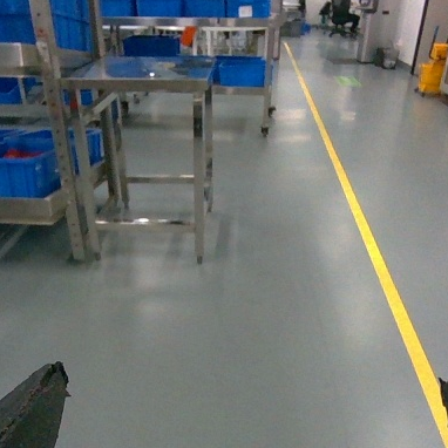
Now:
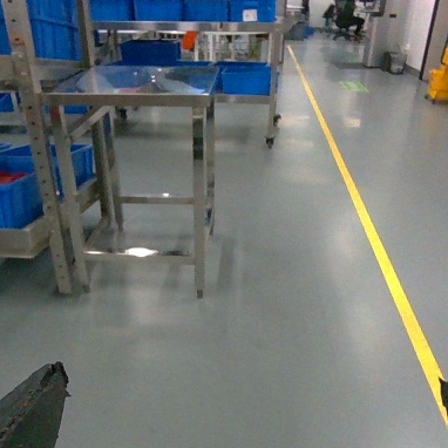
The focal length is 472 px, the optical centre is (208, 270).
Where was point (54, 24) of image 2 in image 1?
[68, 18]
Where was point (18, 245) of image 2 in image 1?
[39, 213]
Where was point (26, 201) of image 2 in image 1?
[46, 174]
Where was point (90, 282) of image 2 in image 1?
[101, 250]
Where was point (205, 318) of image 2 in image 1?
[205, 280]
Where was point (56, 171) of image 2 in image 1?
[73, 149]
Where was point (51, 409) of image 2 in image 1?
on the gripper
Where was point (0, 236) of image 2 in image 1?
[24, 205]
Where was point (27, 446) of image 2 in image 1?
on the gripper
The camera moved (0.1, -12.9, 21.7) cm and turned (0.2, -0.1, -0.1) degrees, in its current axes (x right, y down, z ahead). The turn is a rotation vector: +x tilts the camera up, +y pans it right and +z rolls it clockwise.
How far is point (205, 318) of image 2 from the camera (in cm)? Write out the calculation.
In image 1: (205, 280)
Lens distortion: small
Without the rotation = (205, 280) rotated by (-0.2, 0.1, 0.1) degrees = (206, 282)
Parallax in y = 282 - 318 = -36 px
Pixels from centre = 282 - 270 = 12 px
Depth = (focal length · move down - pixels from centre · move ahead) / parallax = (472 · (-12.9) - 12 · 21.7) / (-36) = (-6088.8 - 260.4) / (-36) = -6349.2 / (-36) = 176.4 cm
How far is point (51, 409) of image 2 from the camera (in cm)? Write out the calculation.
In image 1: it moves with the camera, so can't triangulate
Depth by eye ≈ 9.1 cm
